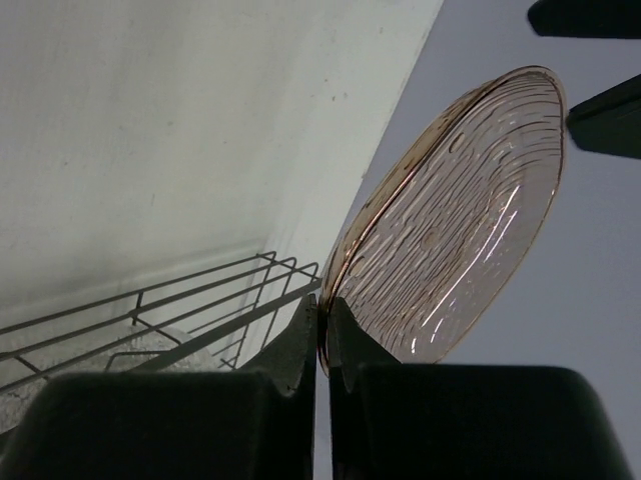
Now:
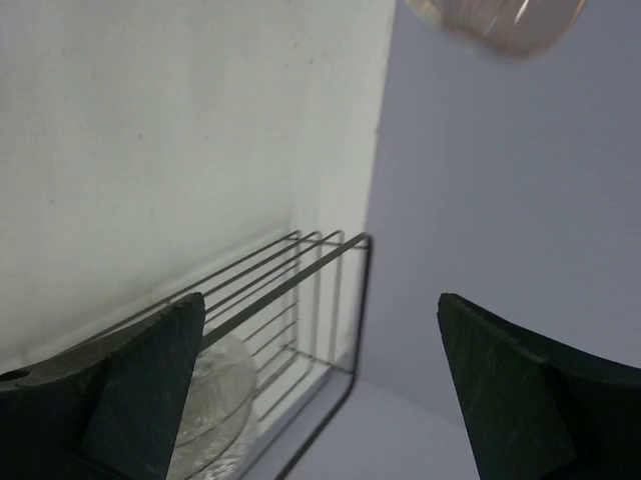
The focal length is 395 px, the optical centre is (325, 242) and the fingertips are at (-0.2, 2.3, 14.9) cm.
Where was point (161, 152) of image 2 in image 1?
[182, 145]
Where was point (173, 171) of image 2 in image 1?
[186, 166]
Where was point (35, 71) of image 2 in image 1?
[100, 33]
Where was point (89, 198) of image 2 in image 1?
[101, 169]
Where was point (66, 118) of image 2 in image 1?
[110, 86]
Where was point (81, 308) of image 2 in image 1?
[50, 279]
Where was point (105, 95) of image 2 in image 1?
[153, 76]
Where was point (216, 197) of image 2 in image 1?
[215, 201]
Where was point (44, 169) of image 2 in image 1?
[71, 129]
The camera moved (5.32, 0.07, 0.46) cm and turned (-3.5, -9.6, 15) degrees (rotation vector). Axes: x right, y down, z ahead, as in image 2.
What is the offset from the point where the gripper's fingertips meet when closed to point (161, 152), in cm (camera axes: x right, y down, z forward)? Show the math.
Match in image 1: (182, 145)
Lens distortion: small
Corrected for the turn = (182, 145) rotated by (3.5, 9.6, -15) degrees = (229, 155)
Shift in x = 229 - 161 = 68 px
Pixels from centre = 229 - 325 = -96 px
Depth = (focal length * move right - pixels from centre * move ahead) / shift = (395 * 5.32 - (-96) * 0.46) / 68 = (2101.4 - (-44.16)) / 68 = 2145.56 / 68 = 31.6 cm
Right of the camera = (x - centre x) * depth / focal length = (161 - 325) * 31.6 / 395 = -13.1 cm
Down from the camera = (y - centre y) * depth / focal length = (152 - 242) * 31.6 / 395 = -7.2 cm
From the fingertips = (right, down, depth) - fingertips = (-13.1, -7.2, 31.6) - (-0.2, 2.3, 14.9) = (-12.9, -9.5, 16.7) cm
If I closed now, would that point be between the fingertips? no
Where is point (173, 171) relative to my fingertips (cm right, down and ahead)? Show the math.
Match in image 1: (186, 166)
Lens distortion: small
Corrected for the turn = (186, 166) rotated by (3.5, 9.6, -15) degrees = (238, 174)
Shift in x = 238 - 173 = 65 px
Pixels from centre = 238 - 325 = -87 px
Depth = (focal length * move right - pixels from centre * move ahead) / shift = (395 * 5.32 - (-87) * 0.46) / 65 = (2101.4 - (-40.02)) / 65 = 2141.42 / 65 = 32.9 cm
Right of the camera = (x - centre x) * depth / focal length = (173 - 325) * 32.9 / 395 = -12.7 cm
Down from the camera = (y - centre y) * depth / focal length = (171 - 242) * 32.9 / 395 = -5.9 cm
From the fingertips = (right, down, depth) - fingertips = (-12.7, -5.9, 32.9) - (-0.2, 2.3, 14.9) = (-12.5, -8.2, 18.0) cm
If I closed now, would that point be between the fingertips? no
